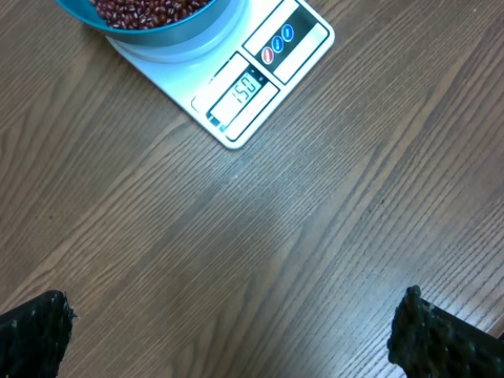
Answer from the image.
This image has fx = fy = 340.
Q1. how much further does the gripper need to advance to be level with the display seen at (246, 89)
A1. 26.0 centimetres

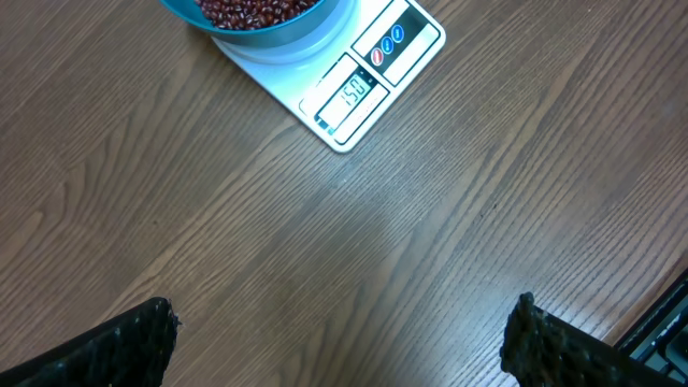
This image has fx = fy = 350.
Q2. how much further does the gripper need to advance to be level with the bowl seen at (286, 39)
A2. 23.3 centimetres

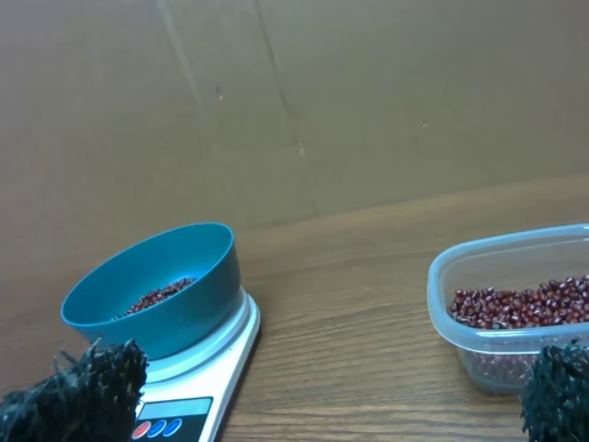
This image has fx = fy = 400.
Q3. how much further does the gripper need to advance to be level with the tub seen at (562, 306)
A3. 19.1 centimetres

